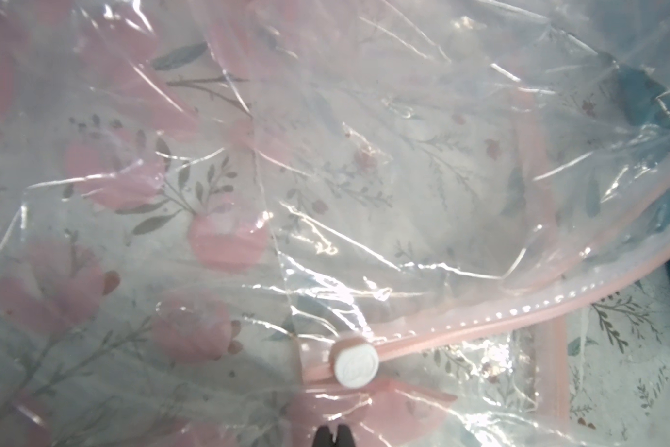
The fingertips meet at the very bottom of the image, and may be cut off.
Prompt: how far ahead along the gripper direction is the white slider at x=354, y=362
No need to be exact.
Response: 0.02 meters

